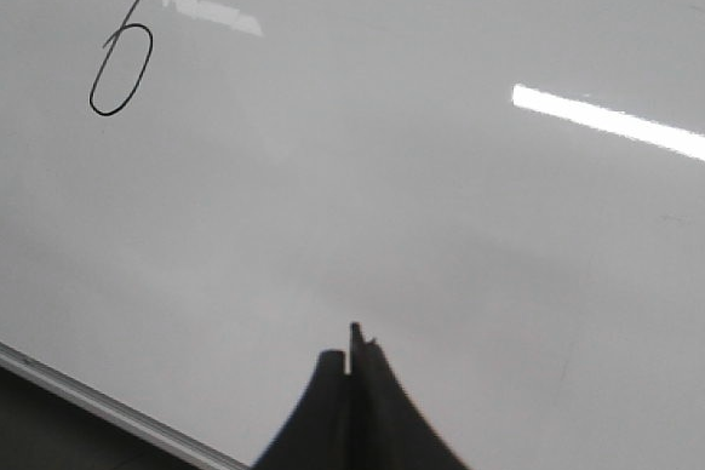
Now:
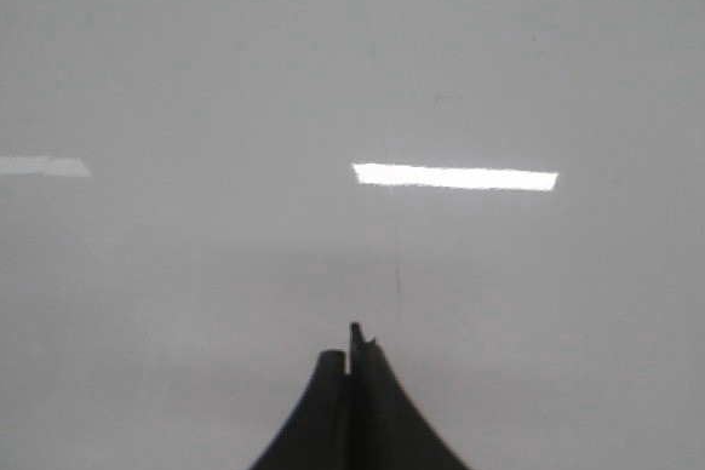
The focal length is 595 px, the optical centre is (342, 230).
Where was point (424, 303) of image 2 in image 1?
[584, 397]
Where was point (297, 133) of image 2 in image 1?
[510, 209]
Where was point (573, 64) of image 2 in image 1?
out of view
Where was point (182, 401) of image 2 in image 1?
hidden
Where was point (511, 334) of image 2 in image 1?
[660, 453]
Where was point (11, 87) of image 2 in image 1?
[265, 93]
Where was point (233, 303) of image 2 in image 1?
[407, 336]
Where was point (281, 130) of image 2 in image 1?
[496, 201]
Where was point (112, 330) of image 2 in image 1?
[300, 321]
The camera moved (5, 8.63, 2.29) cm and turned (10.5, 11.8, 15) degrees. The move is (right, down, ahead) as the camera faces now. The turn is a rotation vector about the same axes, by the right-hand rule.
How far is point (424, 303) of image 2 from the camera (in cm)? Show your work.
In image 1: (584, 397)
Lens distortion: small
Without the rotation = (584, 397) rotated by (-10.5, -11.8, -15) degrees = (509, 451)
Parallax in y = 451 − 303 = 148 px
Pixels from centre = 451 − 230 = 221 px
Depth = (focal length × move down − pixels from centre × move ahead) ÷ parallax = (595 × 8.63 − 221 × 2.29) ÷ 148 = (5134.85 − 506.09) ÷ 148 = 4628.76 ÷ 148 = 31.3 cm
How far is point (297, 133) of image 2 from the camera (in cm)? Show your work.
In image 1: (510, 209)
Lens distortion: small
Without the rotation = (510, 209) rotated by (-10.5, -11.8, -15) degrees = (388, 291)
Parallax in y = 291 − 133 = 158 px
Pixels from centre = 291 − 230 = 61 px
Depth = (focal length × move down − pixels from centre × move ahead) ÷ parallax = (595 × 8.63 − 61 × 2.29) ÷ 158 = (5134.85 − 139.69) ÷ 158 = 4995.16 ÷ 158 = 31.6 cm
